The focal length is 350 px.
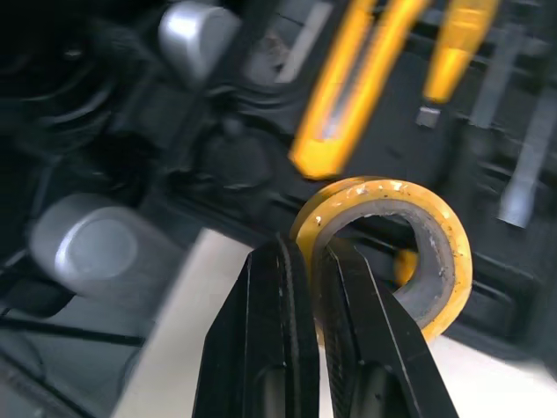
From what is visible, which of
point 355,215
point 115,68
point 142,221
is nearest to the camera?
point 355,215

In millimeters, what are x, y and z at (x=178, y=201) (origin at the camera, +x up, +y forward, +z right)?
(4, 175, -51)

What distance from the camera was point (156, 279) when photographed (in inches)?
14.09

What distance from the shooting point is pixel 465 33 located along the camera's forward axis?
184mm

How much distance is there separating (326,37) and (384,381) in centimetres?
18.0

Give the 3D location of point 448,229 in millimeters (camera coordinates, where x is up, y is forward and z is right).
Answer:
(-5, 89, 44)

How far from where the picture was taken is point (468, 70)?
0.595ft

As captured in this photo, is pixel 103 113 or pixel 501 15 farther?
pixel 103 113

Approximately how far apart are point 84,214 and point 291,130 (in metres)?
0.21

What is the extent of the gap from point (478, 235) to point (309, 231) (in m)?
0.11

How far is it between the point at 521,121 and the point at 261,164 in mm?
133

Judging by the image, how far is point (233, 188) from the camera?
18.2cm

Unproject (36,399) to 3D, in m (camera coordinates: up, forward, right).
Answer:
(-0.432, 0.781, -0.548)

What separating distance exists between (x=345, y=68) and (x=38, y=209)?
28.1 cm

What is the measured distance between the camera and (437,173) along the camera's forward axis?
168mm

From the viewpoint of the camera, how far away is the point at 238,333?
61mm

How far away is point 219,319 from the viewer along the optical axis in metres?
0.07

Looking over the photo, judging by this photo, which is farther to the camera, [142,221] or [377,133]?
[142,221]

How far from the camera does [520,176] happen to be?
0.16 meters

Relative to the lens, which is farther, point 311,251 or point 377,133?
point 377,133

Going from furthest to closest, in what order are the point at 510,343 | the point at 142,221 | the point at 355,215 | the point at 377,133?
1. the point at 142,221
2. the point at 377,133
3. the point at 510,343
4. the point at 355,215

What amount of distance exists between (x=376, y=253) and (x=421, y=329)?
0.08m

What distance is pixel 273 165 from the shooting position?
0.18 metres
